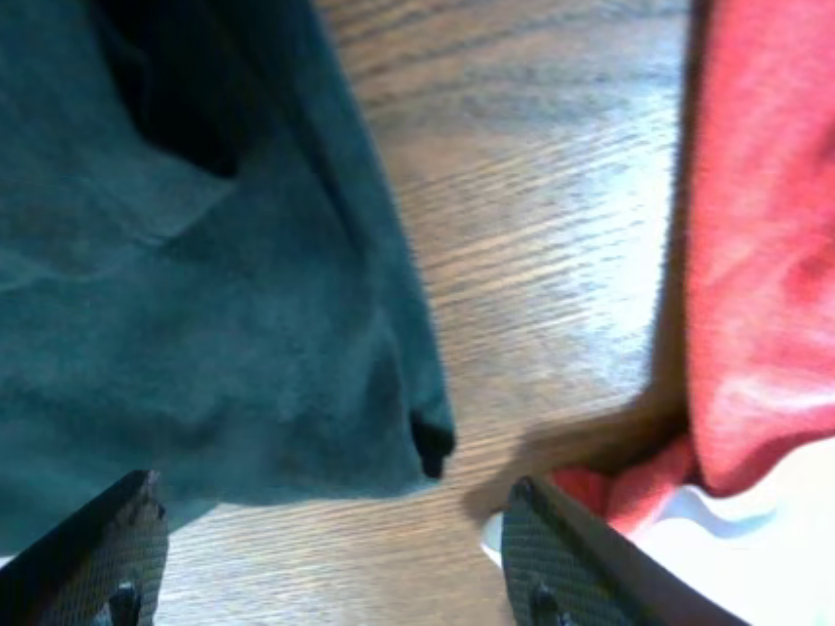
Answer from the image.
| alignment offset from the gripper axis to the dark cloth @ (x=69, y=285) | Left 53mm and up 16mm |
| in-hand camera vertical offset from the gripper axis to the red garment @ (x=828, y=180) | Up 43mm |
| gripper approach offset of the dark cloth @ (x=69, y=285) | 42mm |
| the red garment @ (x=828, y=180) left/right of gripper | Right |
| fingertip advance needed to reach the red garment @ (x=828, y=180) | 26mm |
